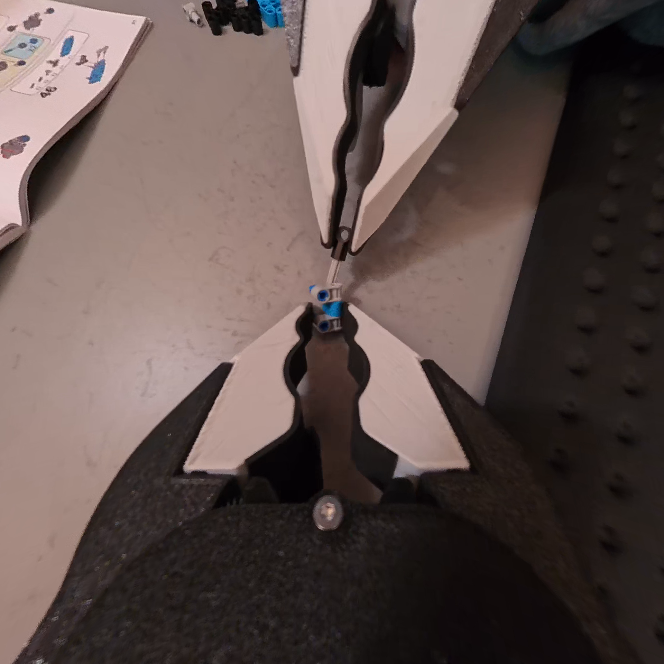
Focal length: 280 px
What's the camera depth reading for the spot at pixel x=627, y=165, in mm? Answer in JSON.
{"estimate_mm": 153}
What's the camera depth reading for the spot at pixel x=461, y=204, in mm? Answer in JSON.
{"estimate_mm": 172}
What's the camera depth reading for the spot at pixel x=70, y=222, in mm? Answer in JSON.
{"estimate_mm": 170}
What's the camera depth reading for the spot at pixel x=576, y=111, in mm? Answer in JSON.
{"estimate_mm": 175}
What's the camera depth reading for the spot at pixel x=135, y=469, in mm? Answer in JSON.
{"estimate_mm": 62}
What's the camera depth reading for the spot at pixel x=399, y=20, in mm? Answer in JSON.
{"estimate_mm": 117}
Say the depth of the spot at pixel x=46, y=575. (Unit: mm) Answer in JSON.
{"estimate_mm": 126}
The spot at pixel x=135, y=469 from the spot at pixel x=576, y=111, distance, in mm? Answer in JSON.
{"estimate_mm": 283}
